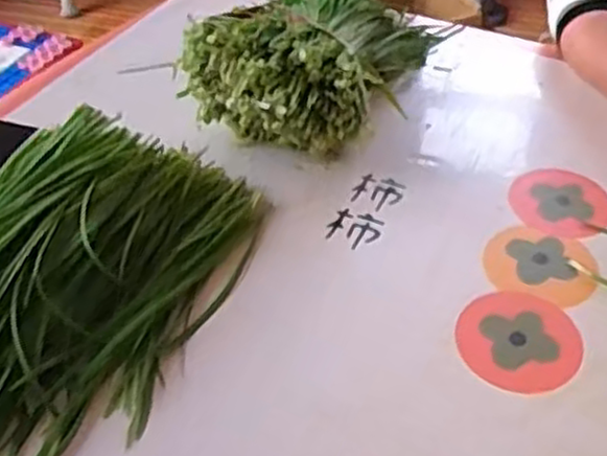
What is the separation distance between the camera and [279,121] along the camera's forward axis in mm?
692

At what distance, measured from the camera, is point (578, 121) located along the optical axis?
0.815 meters

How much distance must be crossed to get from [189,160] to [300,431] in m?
0.269

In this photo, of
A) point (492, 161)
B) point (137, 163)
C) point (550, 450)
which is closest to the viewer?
point (550, 450)

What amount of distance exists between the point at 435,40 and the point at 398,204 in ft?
1.061

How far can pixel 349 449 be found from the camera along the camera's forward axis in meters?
0.519

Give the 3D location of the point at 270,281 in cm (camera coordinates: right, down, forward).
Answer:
(-2.7, 4.4, 63.3)

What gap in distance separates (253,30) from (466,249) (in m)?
0.274

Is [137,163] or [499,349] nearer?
[499,349]

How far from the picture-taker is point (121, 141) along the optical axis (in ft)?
2.193

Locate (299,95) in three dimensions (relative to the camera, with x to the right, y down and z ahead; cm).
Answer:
(-0.3, -11.9, 69.0)

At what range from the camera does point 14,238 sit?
0.576m

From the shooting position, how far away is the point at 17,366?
52.7 centimetres

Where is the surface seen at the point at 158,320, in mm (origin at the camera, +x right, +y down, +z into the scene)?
(-109, 70, 584)

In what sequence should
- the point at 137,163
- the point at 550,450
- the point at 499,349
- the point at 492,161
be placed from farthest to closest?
the point at 492,161, the point at 137,163, the point at 499,349, the point at 550,450

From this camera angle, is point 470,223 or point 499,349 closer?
point 499,349

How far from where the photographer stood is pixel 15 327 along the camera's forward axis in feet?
1.761

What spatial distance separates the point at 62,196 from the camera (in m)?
0.609

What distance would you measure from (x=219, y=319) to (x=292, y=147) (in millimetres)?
229

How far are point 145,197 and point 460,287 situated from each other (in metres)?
0.271

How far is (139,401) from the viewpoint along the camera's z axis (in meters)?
0.542

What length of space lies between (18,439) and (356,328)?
0.253 m

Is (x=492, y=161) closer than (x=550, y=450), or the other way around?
(x=550, y=450)
